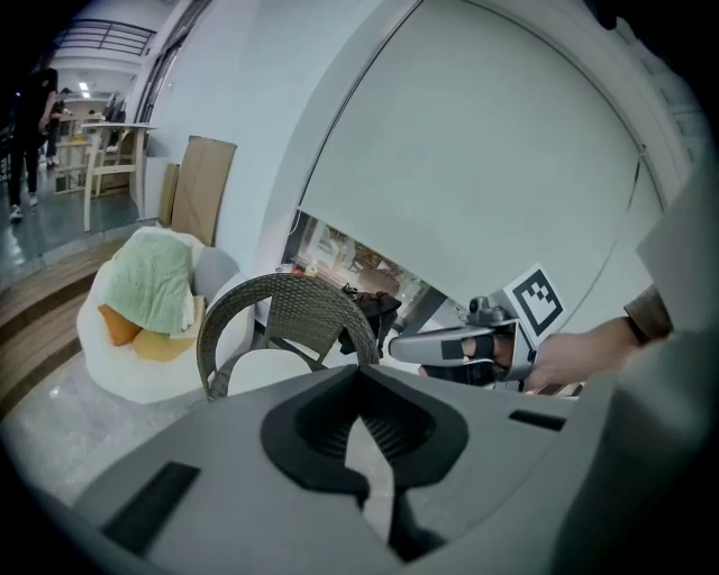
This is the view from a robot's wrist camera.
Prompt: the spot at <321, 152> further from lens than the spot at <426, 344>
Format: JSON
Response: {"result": true}

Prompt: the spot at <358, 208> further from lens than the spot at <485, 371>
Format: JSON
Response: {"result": true}

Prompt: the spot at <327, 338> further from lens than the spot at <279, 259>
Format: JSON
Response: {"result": false}

